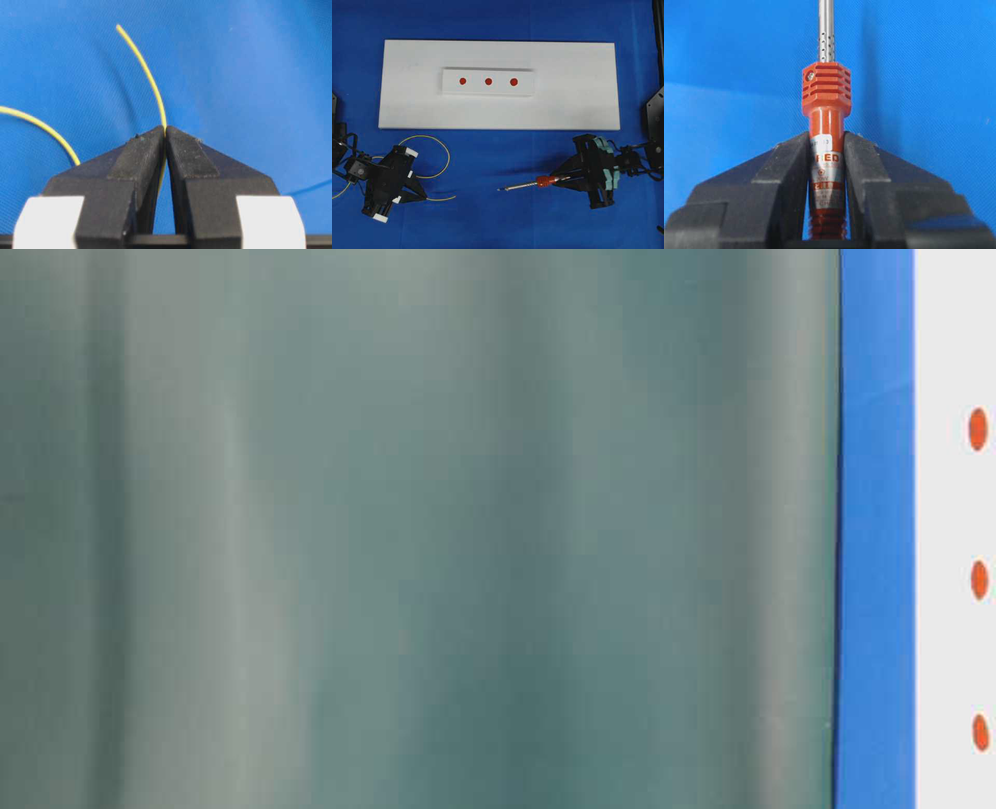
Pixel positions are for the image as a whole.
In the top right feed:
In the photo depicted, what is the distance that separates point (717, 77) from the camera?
231 millimetres

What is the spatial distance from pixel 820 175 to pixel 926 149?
0.080 m

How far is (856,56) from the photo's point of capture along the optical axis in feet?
0.748

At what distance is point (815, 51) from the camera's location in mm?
232

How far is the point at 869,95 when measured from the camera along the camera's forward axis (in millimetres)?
216

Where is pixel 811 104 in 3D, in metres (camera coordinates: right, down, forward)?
(-0.008, -0.011, 0.153)

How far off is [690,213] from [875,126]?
0.489 feet

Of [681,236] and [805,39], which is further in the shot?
[805,39]

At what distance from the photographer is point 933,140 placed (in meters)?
0.200

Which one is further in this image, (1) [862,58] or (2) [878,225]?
(1) [862,58]

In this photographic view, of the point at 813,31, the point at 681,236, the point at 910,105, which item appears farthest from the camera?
the point at 813,31

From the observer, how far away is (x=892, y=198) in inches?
3.00

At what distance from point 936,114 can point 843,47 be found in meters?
0.078

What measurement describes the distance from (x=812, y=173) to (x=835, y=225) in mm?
25

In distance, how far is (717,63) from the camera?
0.235 meters

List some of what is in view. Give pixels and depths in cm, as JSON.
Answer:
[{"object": "soldering iron", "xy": [826, 88], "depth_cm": 15.0}]

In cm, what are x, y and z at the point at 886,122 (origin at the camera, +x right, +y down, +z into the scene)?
(3.6, -0.4, 20.7)

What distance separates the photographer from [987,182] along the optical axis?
0.185 m
